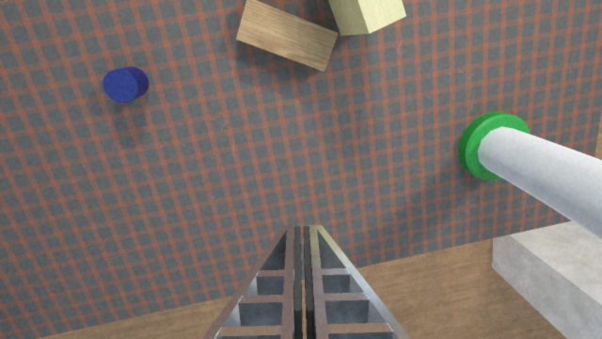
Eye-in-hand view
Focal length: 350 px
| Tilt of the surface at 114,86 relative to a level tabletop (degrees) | 0 |
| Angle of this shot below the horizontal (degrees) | 69 |
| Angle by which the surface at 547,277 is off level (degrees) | 90 |
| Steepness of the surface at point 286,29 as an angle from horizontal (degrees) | 0 |
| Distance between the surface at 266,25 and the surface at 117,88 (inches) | 6.5 |
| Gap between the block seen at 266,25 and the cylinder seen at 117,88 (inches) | 4.3 |
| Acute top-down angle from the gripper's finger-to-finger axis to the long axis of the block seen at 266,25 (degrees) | 21 |
